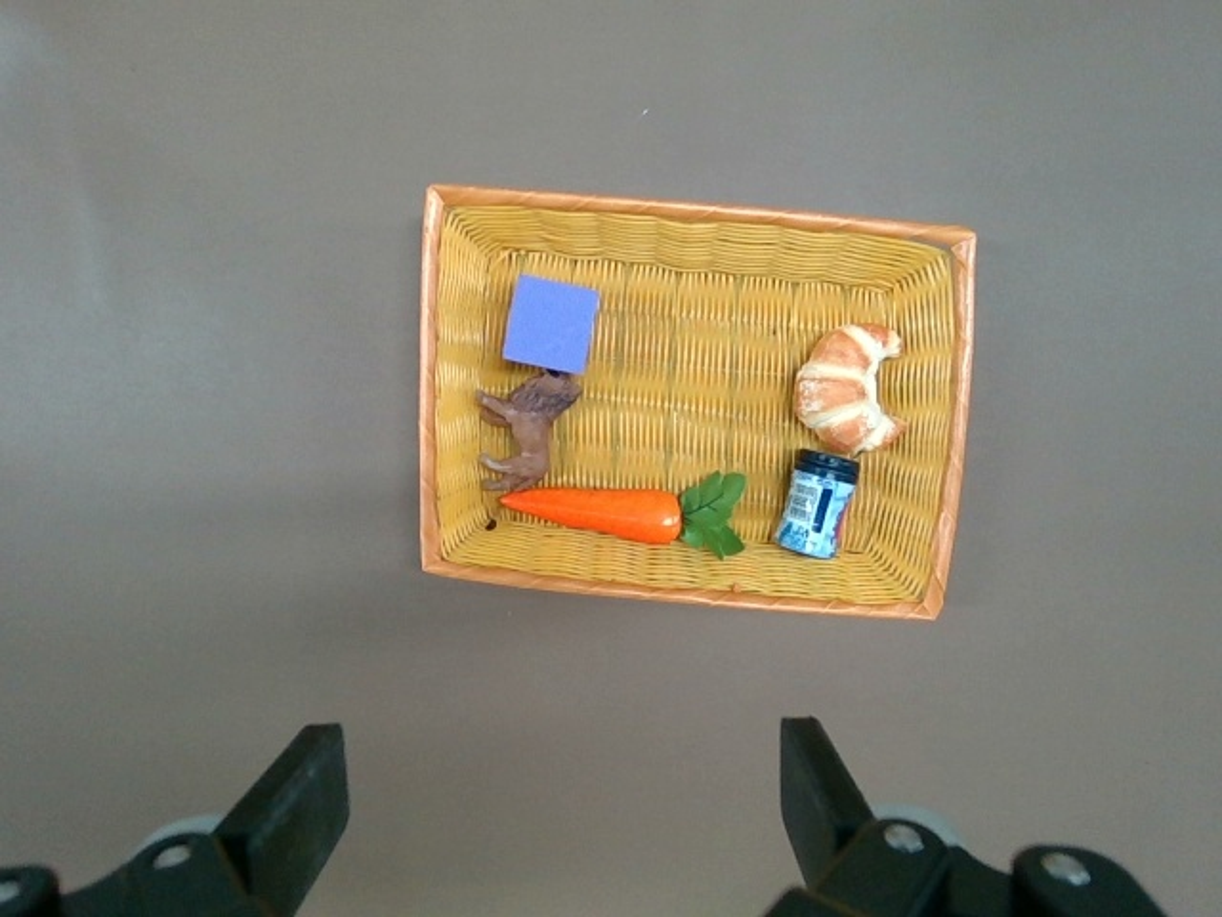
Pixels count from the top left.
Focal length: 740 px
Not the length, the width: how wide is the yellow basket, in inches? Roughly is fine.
roughly 16 inches

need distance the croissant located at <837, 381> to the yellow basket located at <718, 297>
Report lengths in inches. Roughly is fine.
roughly 5 inches

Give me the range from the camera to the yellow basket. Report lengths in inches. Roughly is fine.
roughly 23 inches

